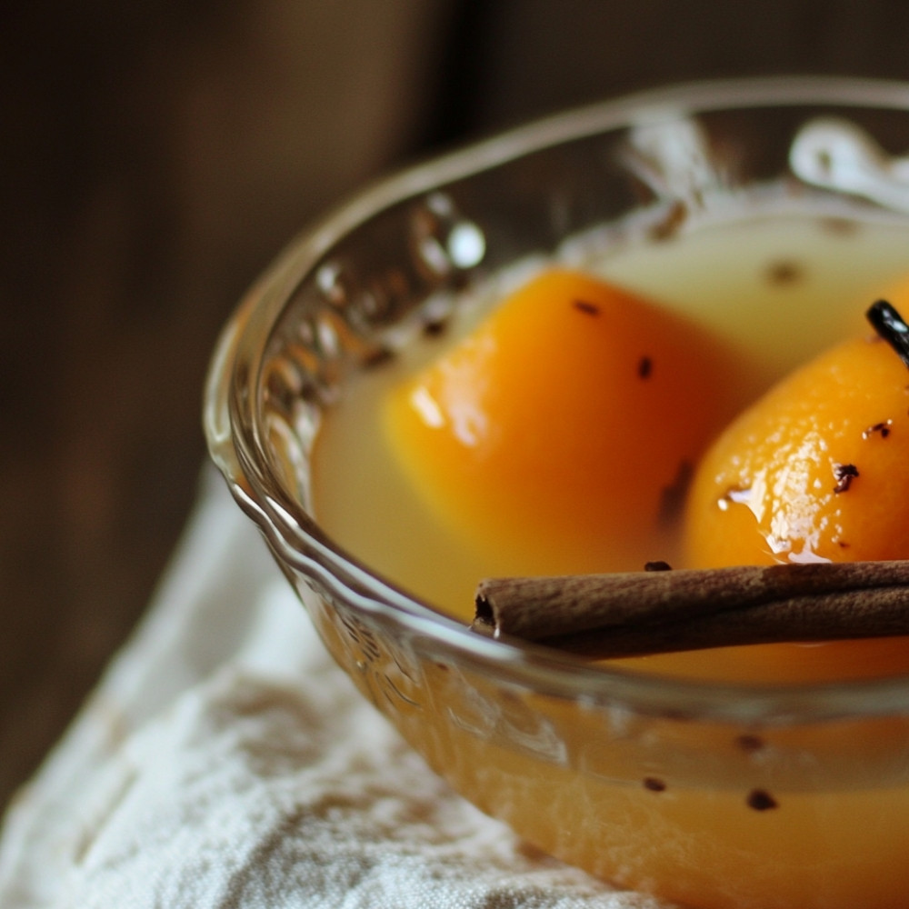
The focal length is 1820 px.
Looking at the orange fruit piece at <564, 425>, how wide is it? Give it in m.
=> ~0.044 m
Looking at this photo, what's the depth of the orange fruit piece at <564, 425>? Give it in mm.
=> ~233 mm
